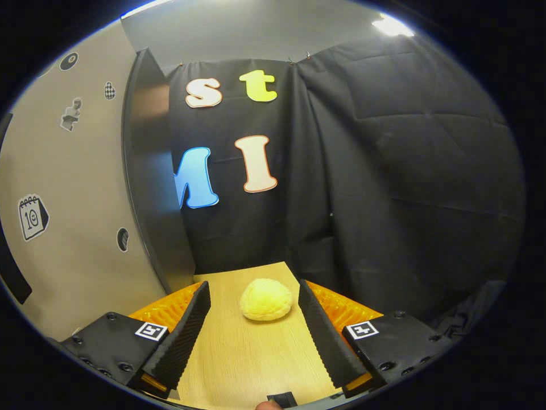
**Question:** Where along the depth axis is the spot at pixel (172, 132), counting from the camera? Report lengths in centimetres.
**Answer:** I'd estimate 69.4 cm.

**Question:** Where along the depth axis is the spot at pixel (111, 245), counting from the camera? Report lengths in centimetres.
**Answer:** I'd estimate 18.8 cm.

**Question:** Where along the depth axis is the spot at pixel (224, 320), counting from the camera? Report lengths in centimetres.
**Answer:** I'd estimate 46.9 cm.

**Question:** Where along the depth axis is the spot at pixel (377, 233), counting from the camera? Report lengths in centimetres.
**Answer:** I'd estimate 68.4 cm.

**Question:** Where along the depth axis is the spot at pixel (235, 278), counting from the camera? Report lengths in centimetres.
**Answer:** I'd estimate 75.3 cm.

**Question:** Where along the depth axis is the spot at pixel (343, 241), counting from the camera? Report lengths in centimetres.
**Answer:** I'd estimate 80.3 cm.

